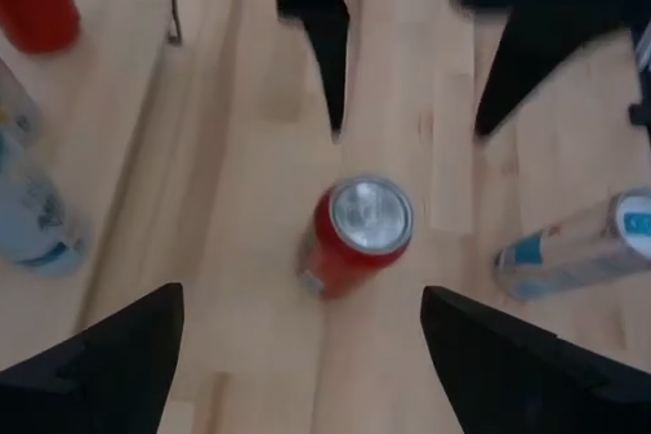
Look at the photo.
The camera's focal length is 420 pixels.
(1) Check the distance from my fingertips to the can at x=362, y=235. No need to be exact.
Solution: Estimated at 15 centimeters.
